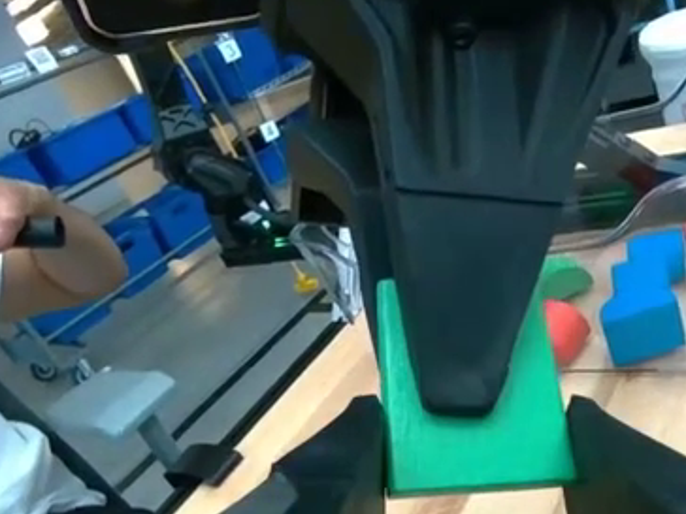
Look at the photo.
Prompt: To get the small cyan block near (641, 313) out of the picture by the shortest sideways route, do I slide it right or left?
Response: right

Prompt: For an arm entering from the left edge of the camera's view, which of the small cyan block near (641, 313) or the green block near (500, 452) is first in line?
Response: the green block

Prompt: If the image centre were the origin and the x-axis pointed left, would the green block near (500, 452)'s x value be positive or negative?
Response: negative

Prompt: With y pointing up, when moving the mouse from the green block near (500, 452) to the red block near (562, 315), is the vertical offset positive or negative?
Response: positive

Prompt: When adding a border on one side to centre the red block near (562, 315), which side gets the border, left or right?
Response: right

